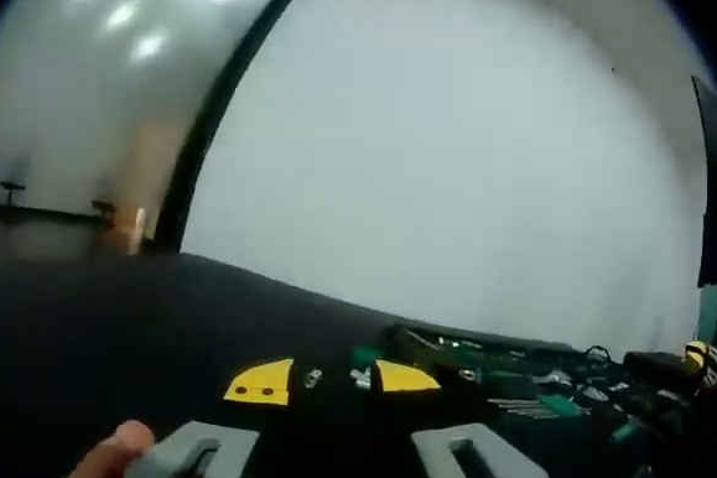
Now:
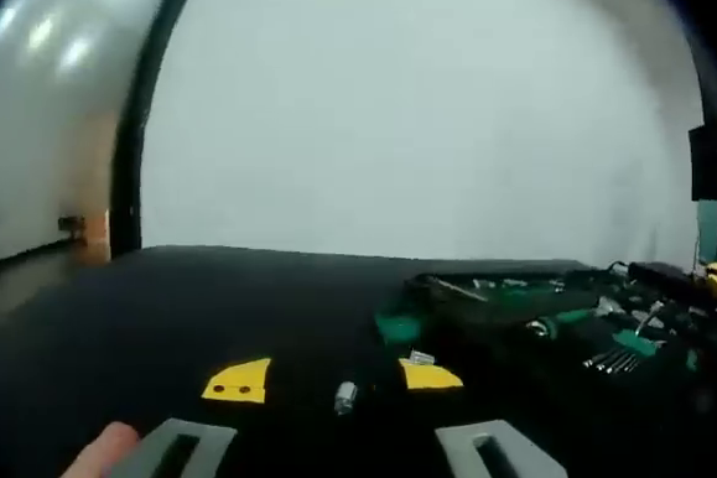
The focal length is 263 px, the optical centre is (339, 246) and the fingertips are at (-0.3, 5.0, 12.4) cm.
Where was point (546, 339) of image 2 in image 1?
[474, 383]
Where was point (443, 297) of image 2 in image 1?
[406, 342]
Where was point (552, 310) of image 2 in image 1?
[493, 367]
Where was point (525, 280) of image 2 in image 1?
[483, 345]
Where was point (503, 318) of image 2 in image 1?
[446, 364]
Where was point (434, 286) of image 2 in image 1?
[402, 334]
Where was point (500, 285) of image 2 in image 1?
[460, 345]
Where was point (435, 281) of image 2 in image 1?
[405, 331]
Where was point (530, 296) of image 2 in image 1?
[483, 357]
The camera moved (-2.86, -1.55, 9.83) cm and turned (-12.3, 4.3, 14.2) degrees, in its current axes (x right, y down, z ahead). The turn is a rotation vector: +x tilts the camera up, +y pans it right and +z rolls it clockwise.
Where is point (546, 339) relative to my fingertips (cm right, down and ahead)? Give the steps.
In image 1: (474, 383)
Lens distortion: too large to triangulate
Estimated depth ≈ 13.3 cm
Right of the camera ≈ 14.6 cm
Down from the camera ≈ 6.6 cm
From the fingertips = (right, down, depth) − fingertips = (14.6, 6.6, 13.3) − (-0.3, 5.0, 12.4) = (14.9, 1.6, 0.9) cm
Would closing now pinch that exact spot? no
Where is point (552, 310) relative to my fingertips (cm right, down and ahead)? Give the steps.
In image 1: (493, 367)
Lens distortion: too large to triangulate
Estimated depth ≈ 17.3 cm
Right of the camera ≈ 19.2 cm
Down from the camera ≈ 5.8 cm
From the fingertips = (right, down, depth) − fingertips = (19.2, 5.8, 17.3) − (-0.3, 5.0, 12.4) = (19.5, 0.8, 4.9) cm
Would closing now pinch that exact spot? no
